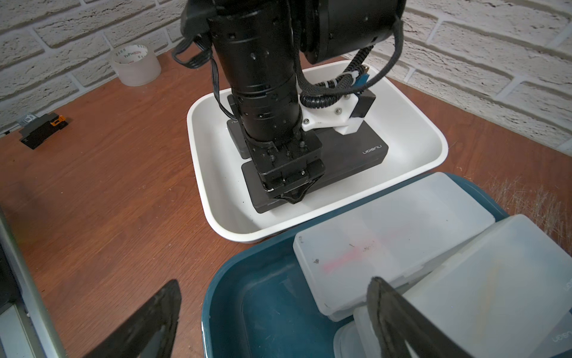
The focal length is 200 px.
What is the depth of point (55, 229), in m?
0.297
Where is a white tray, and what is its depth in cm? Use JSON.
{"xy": [434, 155], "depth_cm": 28.9}
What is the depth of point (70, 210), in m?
0.313
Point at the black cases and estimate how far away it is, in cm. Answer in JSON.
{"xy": [349, 155], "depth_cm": 28.7}
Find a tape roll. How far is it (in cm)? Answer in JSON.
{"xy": [134, 66], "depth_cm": 44.6}
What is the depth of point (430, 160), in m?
0.293
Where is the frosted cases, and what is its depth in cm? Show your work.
Position in the image: (402, 228)
Edges: (306, 281), (479, 203)
Size in pixels = sqrt((479 - 306)**2 + (281 - 203)**2) = 190 px
Physical size ~ 19.7 cm
Distance from the camera = focal length * physical size / size in pixels = 200 * 19.7 / 190 = 20.7 cm
